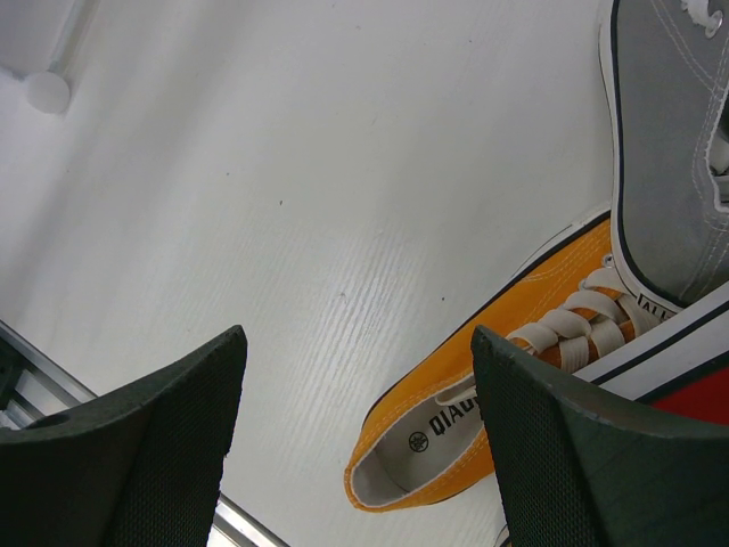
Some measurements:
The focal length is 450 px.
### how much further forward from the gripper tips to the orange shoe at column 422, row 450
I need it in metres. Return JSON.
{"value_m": 0.006}

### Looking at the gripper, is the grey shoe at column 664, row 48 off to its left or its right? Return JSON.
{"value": "right"}

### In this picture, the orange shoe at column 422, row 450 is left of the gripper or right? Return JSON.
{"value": "right"}

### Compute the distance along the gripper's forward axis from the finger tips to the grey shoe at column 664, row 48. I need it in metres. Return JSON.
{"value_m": 0.122}

